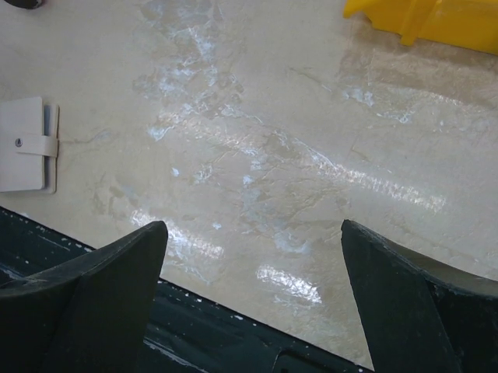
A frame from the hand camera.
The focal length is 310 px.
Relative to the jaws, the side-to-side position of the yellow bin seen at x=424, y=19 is 12.5 centimeters to the right.
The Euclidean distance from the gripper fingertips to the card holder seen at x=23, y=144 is 32.1 centimeters.
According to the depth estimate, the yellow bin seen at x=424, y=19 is 22.0 centimeters from the camera.
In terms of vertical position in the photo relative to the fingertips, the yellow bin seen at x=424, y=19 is further up.
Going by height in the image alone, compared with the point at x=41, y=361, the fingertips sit higher.
